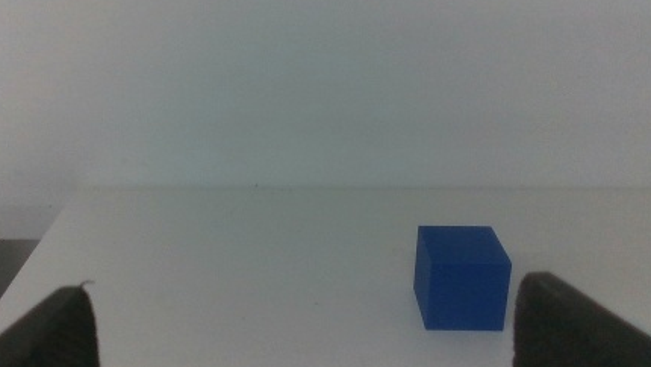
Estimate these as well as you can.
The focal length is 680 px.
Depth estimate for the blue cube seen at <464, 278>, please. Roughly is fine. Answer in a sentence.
That's 0.44m.

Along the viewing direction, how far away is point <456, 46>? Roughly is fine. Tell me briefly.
Roughly 0.61m.

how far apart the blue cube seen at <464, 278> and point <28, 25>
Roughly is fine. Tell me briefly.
Around 0.42m, point to point.

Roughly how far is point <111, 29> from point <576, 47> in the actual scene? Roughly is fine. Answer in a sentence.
It comes to 0.41m.

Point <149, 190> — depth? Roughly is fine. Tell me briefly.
0.64m from the camera.

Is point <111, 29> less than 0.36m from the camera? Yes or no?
no

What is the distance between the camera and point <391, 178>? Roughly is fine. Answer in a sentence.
It's roughly 0.66m from the lens.

